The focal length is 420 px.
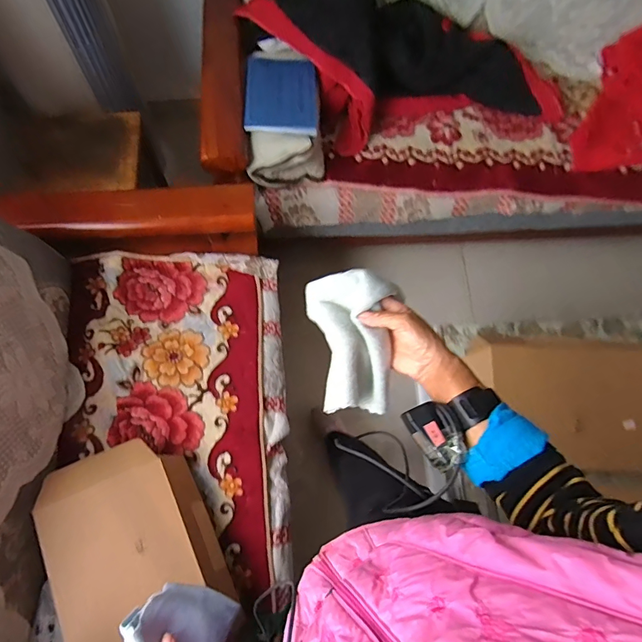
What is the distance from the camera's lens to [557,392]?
947 millimetres

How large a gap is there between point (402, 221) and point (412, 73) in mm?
400

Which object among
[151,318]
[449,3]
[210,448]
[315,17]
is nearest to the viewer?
[210,448]

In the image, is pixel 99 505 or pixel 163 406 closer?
pixel 99 505

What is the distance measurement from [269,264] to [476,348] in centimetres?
54.8

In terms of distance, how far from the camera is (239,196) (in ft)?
3.186

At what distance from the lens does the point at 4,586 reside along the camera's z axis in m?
0.672

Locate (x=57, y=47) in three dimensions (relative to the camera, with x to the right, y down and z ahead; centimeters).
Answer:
(-66.7, -67.8, 108.2)

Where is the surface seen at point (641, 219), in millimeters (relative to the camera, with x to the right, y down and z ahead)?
(936, -287, 1395)

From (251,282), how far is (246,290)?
0.089 feet

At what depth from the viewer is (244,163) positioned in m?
1.077

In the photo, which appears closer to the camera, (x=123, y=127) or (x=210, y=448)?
(x=210, y=448)

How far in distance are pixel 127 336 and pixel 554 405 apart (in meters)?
0.970

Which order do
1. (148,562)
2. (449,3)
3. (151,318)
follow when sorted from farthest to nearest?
(449,3), (151,318), (148,562)

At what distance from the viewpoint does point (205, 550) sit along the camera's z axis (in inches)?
30.26

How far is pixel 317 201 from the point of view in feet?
4.006

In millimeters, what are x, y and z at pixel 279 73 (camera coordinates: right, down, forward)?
(-120, -638, 1185)

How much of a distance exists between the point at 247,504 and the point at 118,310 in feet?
1.845

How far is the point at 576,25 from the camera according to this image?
4.567ft

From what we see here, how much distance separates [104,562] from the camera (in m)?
0.708

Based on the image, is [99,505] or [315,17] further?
[315,17]

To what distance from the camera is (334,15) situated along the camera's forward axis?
1.158 metres

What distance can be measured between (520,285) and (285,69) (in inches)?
38.48
